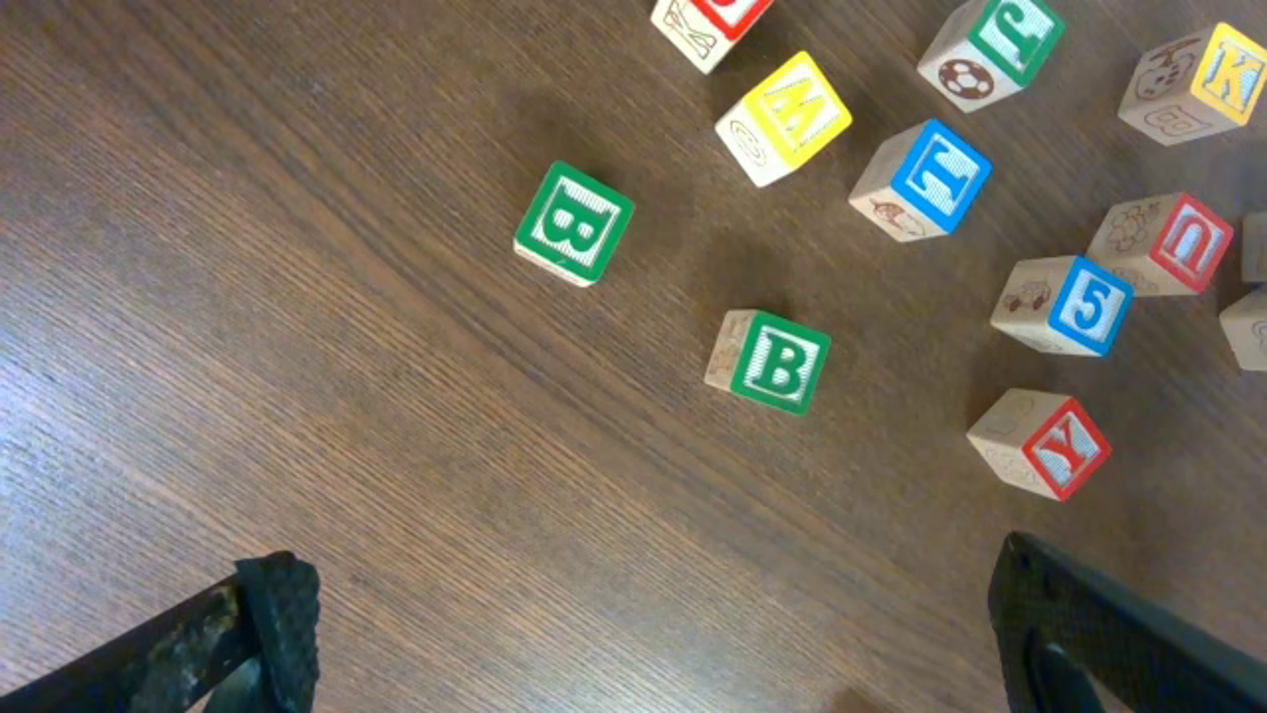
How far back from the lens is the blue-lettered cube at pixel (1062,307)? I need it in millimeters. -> 238 millimeters from the camera.
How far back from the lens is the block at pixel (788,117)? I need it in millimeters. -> 216 millimeters from the camera.
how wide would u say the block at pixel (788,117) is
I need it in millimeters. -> That'd be about 39 millimeters.
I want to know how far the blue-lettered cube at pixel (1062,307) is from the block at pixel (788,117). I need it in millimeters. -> Approximately 126 millimeters.
